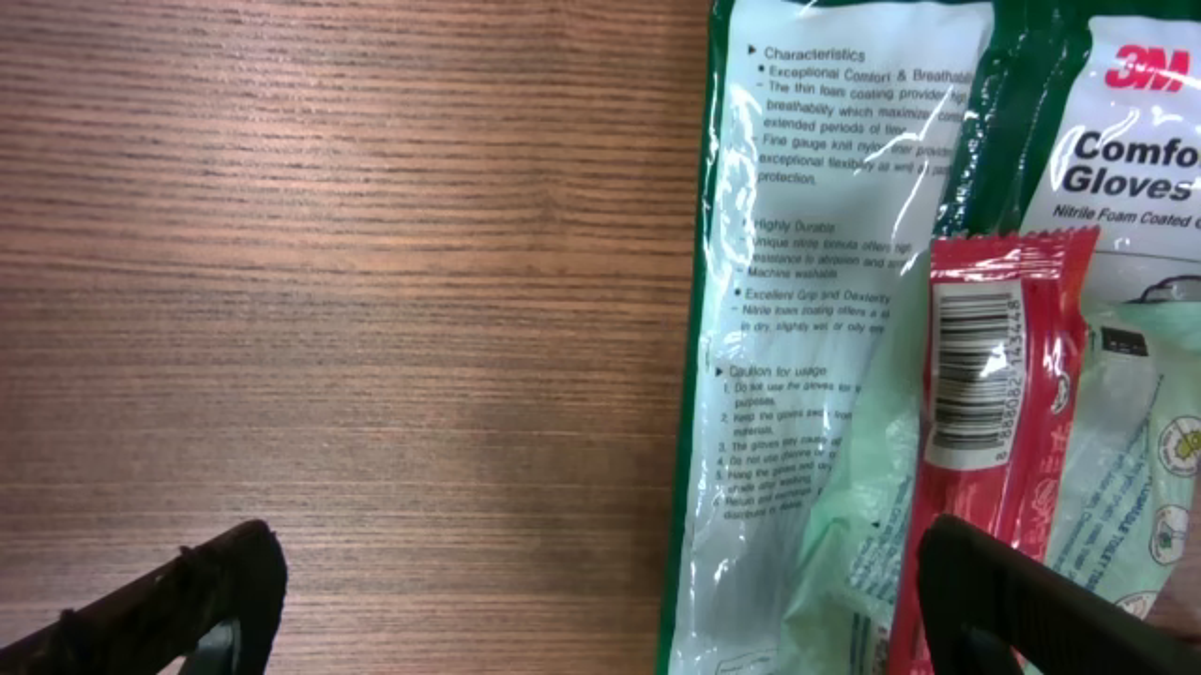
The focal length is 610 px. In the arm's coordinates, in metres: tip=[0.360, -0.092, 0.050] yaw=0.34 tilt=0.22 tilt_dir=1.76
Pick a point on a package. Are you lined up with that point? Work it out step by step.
Package: pixel (839, 75)
Going straight down, the gripper lands at: (591, 416)
Gap right in the picture ≈ 0.050 m
Gap up in the picture ≈ 0.079 m
Picture right, in the arm's axes = (cos(yaw), sin(yaw)) = (cos(0.34), sin(0.34)) = (0.943, 0.333)
Picture up, in the arm's axes = (-sin(yaw), cos(yaw)) = (-0.333, 0.943)
Move = gap right × picture right + gap up × picture up = 0.050 × (0.943, 0.333) + 0.079 × (-0.333, 0.943) = (0.021, 0.091) m
New position = tip + move = (0.360, -0.092) + (0.021, 0.091) = (0.381, -0.001) m
Length of the move = √(0.021² + 0.091²) = 0.093 m
Lined up (within 0.02 m)? 0.093 ≥ 0.02, so no
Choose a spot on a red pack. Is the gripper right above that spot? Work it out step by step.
Red pack: pixel (1006, 325)
Going straight down, the gripper lands at: (591, 416)
Gap right in the picture ≈ 0.066 m
Gap up in the picture ≈ 0.035 m
Picture right, in the arm's axes = (cos(yaw), sin(yaw)) = (cos(0.34), sin(0.34)) = (0.943, 0.333)
Picture up, in the arm's axes = (-sin(yaw), cos(yaw)) = (-0.333, 0.943)
Move = gap right × picture right + gap up × picture up = 0.066 × (0.943, 0.333) + 0.035 × (-0.333, 0.943) = (0.051, 0.055) m
New position = tip + move = (0.360, -0.092) + (0.051, 0.055) = (0.411, -0.037) m
Length of the move = √(0.051² + 0.055²) = 0.075 m
Lined up (within 0.02 m)? 0.075 ≥ 0.02, so no
